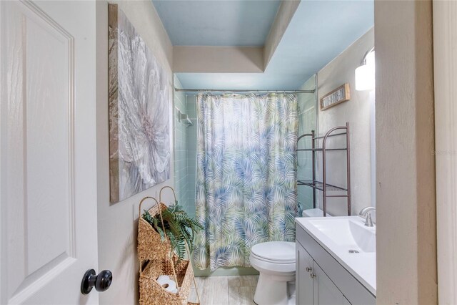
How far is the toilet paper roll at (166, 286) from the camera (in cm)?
115.4
